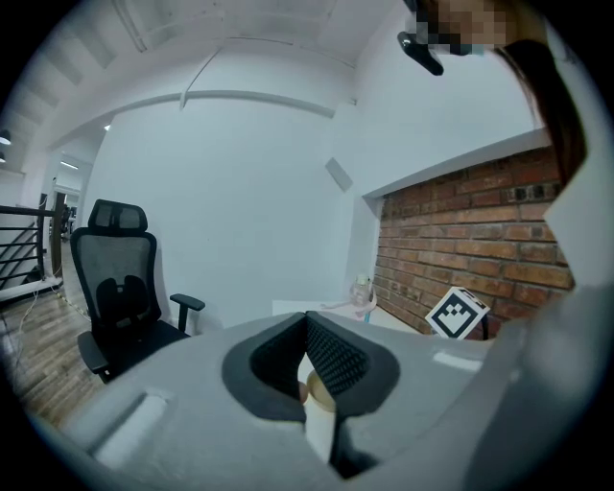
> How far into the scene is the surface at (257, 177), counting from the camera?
About 85.6 centimetres.
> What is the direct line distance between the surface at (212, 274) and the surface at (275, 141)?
About 97.8 centimetres.
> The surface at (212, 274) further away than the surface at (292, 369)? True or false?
True.
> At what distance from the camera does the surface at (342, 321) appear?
About 8.8 centimetres.
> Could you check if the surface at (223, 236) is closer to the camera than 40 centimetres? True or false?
False.
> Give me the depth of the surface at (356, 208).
About 86.0 centimetres.
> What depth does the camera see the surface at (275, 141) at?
About 87.0 centimetres.
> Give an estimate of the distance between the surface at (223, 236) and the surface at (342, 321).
About 91.0 centimetres.
